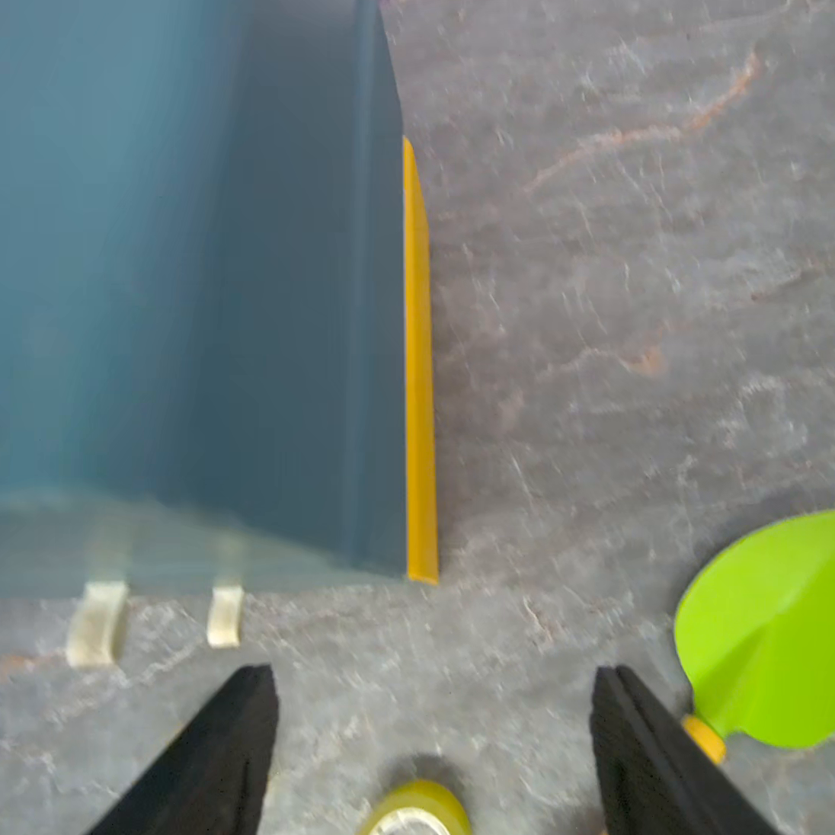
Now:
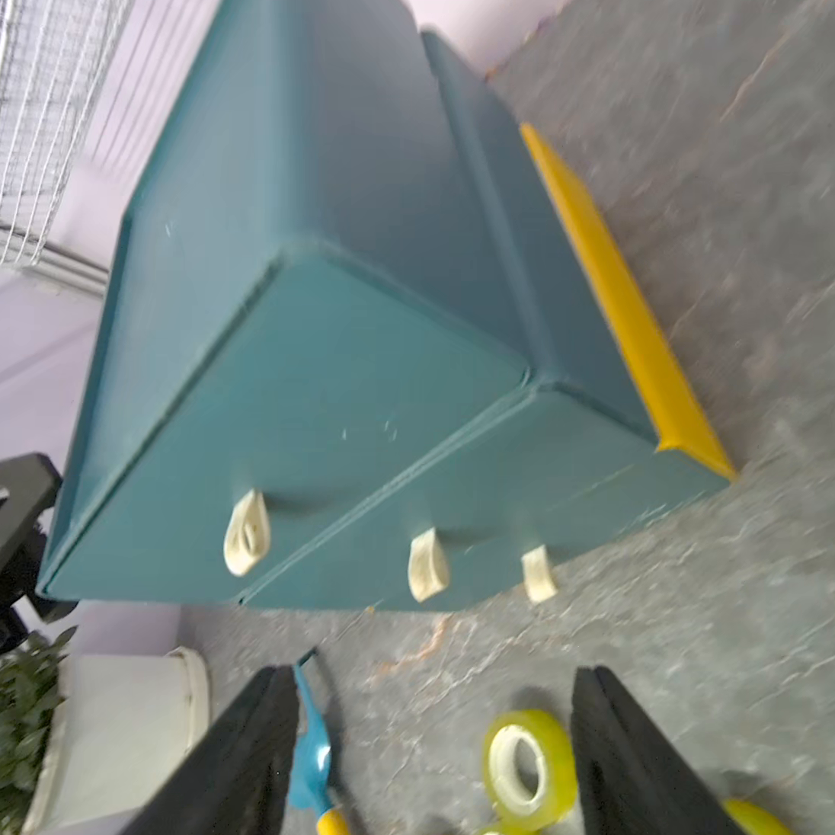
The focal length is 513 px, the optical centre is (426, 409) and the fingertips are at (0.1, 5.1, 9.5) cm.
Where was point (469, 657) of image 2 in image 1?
[155, 652]
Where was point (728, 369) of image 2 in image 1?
[486, 405]
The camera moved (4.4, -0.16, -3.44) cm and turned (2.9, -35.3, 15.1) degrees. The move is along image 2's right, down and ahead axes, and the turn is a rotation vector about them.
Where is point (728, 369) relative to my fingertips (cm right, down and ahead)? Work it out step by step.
Match in image 1: (486, 405)
Lens distortion: small
With the camera's turn undone = (486, 405) rotated by (-2.9, 35.3, -15.1) degrees = (882, 362)
Shift in x = 882 - 728 = 154 px
Pixels from centre = 882 - 426 = 456 px
Depth = (focal length * move right - pixels from centre * move ahead) / shift = (513 * 4.4 - 456 * (-3.44)) / 154 = (2257.2 - (-1568.64)) / 154 = 3825.84 / 154 = 24.8 cm
Right of the camera = (x - centre x) * depth / focal length = (728 - 426) * 24.8 / 513 = 14.6 cm
Down from the camera = (y - centre y) * depth / focal length = (369 - 409) * 24.8 / 513 = -1.9 cm
From the fingertips = (right, down, depth) - fingertips = (14.6, -1.9, 24.8) - (0.1, 5.1, 9.5) = (14.5, -7.0, 15.3) cm
Between the fingers? no
